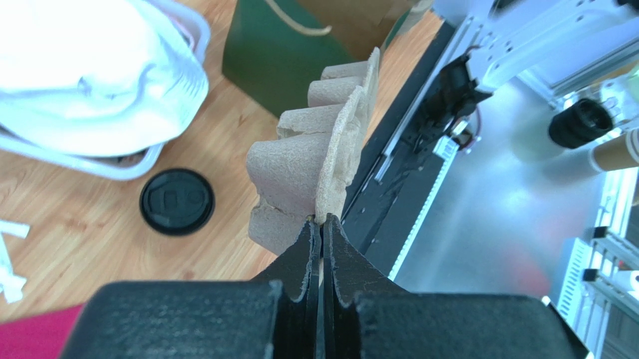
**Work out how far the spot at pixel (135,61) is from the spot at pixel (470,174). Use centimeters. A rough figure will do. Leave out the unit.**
61

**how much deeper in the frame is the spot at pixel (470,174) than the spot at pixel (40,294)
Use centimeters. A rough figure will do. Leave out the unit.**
25

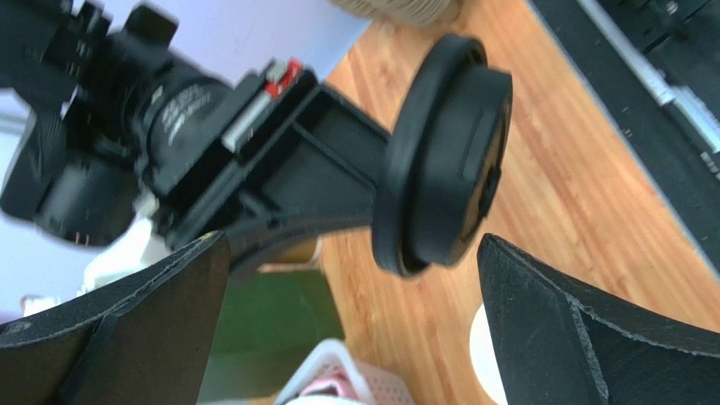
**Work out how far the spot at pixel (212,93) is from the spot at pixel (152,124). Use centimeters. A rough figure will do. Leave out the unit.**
3

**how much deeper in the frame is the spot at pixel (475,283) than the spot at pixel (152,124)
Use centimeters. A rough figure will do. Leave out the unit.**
26

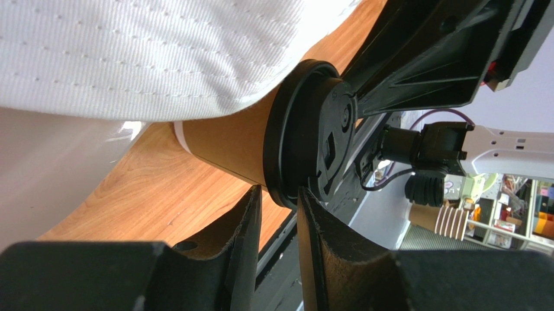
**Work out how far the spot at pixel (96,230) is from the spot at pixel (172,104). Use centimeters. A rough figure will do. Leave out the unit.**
14

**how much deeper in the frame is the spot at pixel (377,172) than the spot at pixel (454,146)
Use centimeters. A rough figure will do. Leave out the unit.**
13

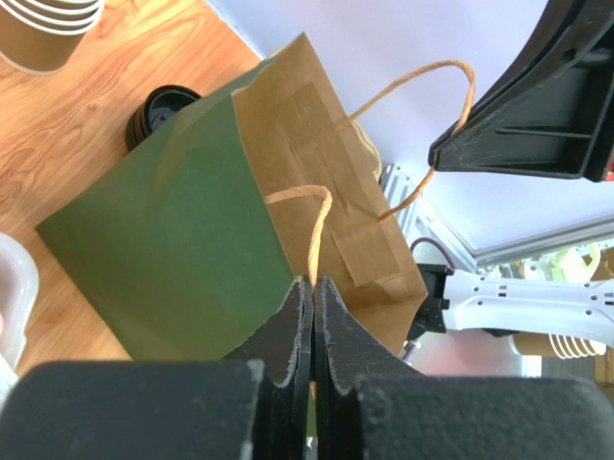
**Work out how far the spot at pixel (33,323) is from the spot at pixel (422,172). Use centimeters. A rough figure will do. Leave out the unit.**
66

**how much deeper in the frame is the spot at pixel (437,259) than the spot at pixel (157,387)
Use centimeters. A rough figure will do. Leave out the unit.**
76

